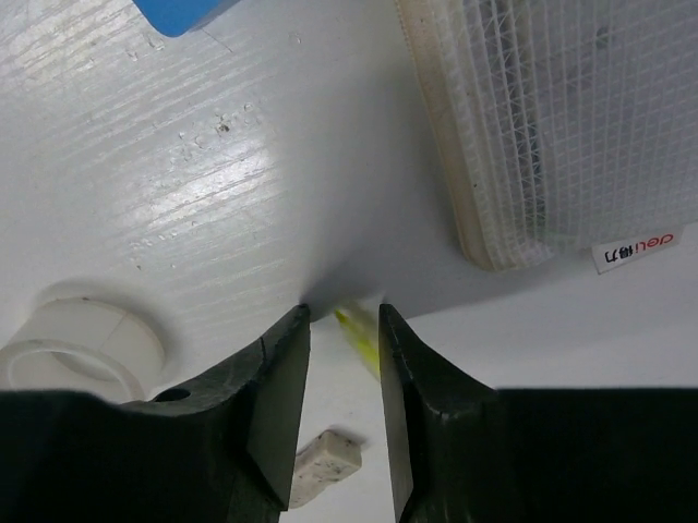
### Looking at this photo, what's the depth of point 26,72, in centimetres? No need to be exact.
Approx. 10 centimetres.

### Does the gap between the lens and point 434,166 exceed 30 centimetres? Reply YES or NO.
NO.

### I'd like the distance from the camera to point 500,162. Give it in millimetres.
Approx. 102 millimetres.

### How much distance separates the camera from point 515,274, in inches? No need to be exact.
Approx. 5 inches.

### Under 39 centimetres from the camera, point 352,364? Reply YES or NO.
YES.

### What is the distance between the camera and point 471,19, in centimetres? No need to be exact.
Approx. 8 centimetres.

